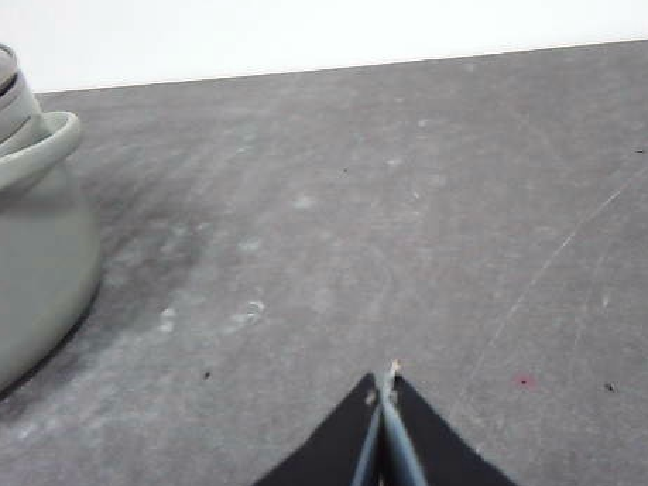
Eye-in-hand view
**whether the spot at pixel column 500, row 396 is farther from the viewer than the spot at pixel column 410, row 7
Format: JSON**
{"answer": false}

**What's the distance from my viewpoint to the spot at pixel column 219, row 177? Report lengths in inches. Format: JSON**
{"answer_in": 21.5}

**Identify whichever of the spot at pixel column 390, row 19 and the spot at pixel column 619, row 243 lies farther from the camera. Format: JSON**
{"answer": "spot at pixel column 390, row 19"}

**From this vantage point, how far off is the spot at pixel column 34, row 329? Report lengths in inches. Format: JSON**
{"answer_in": 13.0}

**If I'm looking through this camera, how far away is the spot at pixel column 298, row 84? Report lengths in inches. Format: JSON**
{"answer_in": 29.0}

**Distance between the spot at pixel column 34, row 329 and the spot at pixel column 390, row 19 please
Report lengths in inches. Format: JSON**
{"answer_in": 21.5}

